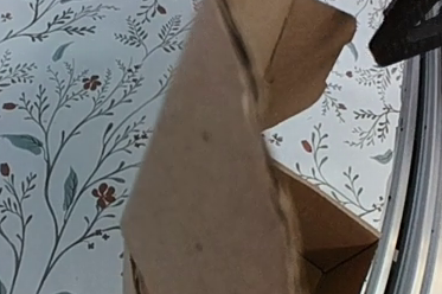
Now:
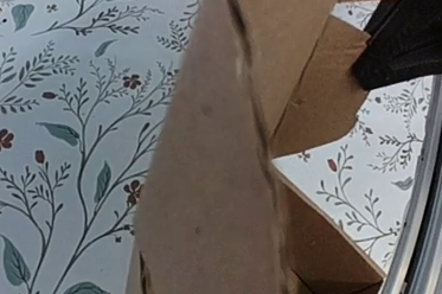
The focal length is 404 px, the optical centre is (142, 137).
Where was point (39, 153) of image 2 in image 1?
[4, 166]
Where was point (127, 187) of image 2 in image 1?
[95, 192]
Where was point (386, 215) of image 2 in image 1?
[368, 191]
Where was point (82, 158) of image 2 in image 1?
[47, 166]
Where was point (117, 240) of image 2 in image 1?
[90, 246]
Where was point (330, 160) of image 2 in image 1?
[304, 141]
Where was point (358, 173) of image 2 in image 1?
[334, 151]
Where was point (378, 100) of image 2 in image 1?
[349, 74]
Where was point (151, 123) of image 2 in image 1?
[114, 123]
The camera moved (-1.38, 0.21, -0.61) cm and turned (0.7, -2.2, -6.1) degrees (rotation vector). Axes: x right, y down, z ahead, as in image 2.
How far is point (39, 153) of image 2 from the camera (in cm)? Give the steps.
Match in image 1: (4, 166)
Lens distortion: too large to triangulate
Estimated depth ≈ 26.1 cm
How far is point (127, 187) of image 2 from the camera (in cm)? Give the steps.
Match in image 1: (95, 192)
Lens distortion: small
Corrected for the turn = (95, 192) rotated by (-0.7, 2.2, 6.1) degrees = (105, 192)
Parallax in x = 105 − 127 = -22 px
Pixels from centre = 105 − 142 = -37 px
Depth = (focal length × move right − pixels from centre × move ahead) ÷ parallax = (404 × (-1.38) − (-37) × (-0.61)) ÷ (-22) = (-557.52 − 22.57) ÷ (-22) = -580.09 ÷ (-22) = 26.4 cm
